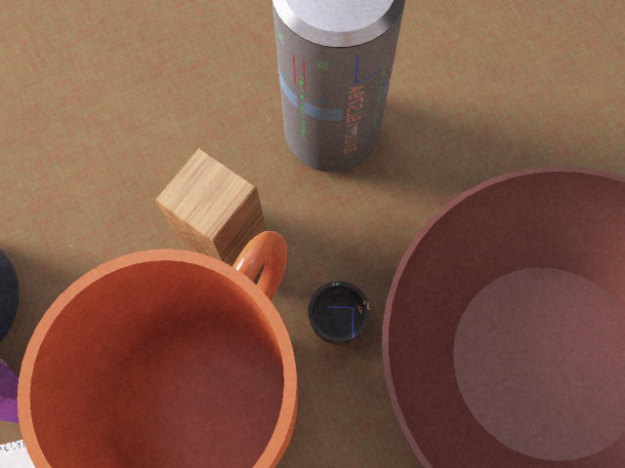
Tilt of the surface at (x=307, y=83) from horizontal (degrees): 90
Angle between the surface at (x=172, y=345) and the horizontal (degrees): 0
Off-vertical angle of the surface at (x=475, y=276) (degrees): 46
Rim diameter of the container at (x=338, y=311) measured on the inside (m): 0.027
